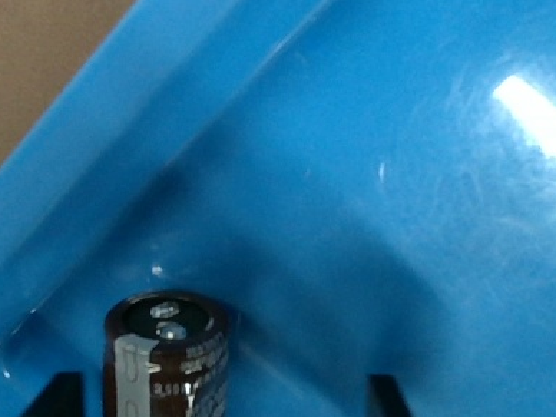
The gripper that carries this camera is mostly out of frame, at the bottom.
Please find the distance between the dark cylindrical electrolytic capacitor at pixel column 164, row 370 and the gripper's fingertips.
[a] 1.9 inches [b] 4.0 inches
a
